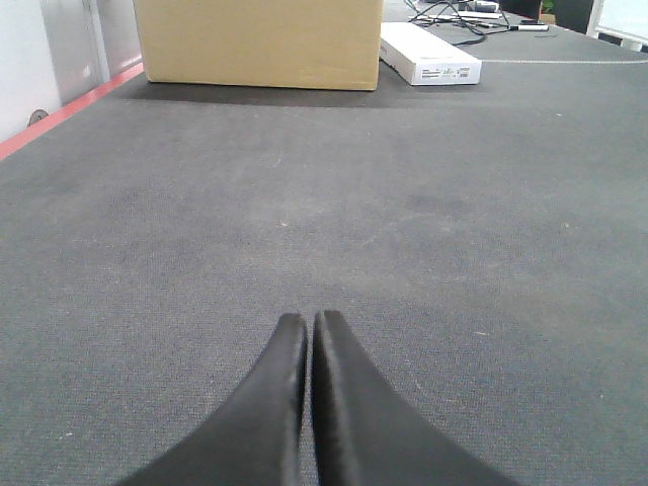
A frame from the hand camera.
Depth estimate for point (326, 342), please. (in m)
0.101 m.

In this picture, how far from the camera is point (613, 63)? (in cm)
123.8 cm.

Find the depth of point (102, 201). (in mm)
531 mm.

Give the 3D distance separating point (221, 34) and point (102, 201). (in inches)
20.5 in.

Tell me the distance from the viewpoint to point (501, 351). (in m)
0.341 m.

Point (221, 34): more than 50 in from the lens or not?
No.

